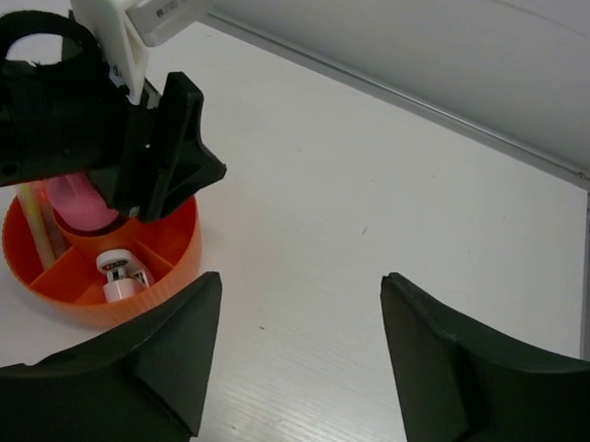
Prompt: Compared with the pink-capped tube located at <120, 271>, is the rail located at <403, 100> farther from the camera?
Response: yes

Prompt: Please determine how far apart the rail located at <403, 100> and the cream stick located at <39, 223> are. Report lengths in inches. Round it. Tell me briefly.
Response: From the rail located at <403, 100> to the cream stick located at <39, 223> it is 20 in.

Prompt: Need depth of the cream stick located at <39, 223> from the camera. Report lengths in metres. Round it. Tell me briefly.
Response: The distance between the lens and the cream stick located at <39, 223> is 0.34 m.

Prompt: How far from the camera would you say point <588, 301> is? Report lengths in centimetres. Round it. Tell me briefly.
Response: In this image, the depth of point <588, 301> is roughly 47 cm.

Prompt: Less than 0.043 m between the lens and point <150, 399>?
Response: no

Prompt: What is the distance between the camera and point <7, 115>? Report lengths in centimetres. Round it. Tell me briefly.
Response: The distance between the lens and point <7, 115> is 19 cm.

